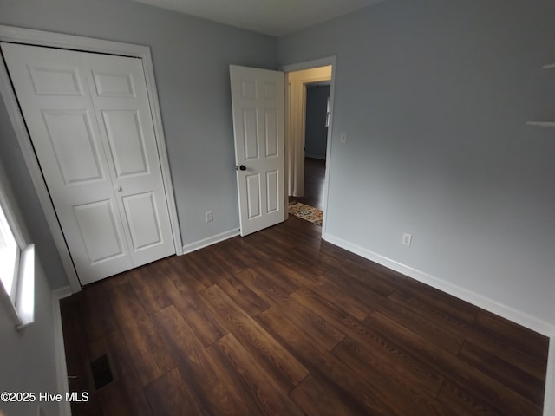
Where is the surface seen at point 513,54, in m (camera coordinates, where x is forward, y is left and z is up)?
(1.56, -1.51, 0.98)

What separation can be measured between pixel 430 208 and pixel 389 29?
155cm

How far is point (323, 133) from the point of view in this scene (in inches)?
334

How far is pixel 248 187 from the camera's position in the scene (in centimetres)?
304

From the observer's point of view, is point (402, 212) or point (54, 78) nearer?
point (54, 78)

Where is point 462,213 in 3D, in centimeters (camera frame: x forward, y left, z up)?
(197, -149, -5)

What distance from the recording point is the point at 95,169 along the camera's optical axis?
208cm

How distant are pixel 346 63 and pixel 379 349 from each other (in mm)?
2475

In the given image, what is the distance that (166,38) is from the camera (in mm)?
2186

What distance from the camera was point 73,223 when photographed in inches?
81.0

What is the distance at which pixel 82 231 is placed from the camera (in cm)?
212

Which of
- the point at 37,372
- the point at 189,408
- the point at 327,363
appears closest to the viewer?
the point at 37,372

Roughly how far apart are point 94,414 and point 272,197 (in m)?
2.58

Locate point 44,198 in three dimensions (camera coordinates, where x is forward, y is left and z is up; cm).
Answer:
(190, 181, 7)

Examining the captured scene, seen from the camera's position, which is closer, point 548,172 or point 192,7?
point 548,172

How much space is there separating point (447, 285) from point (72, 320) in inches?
122

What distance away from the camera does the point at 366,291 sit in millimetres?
2195

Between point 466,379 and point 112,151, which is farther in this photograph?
point 112,151

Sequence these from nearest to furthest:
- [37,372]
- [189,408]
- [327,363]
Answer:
[37,372]
[189,408]
[327,363]

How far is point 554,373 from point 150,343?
2533mm

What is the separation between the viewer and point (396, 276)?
2.40 m

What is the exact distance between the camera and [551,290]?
5.57ft

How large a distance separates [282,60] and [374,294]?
2812mm
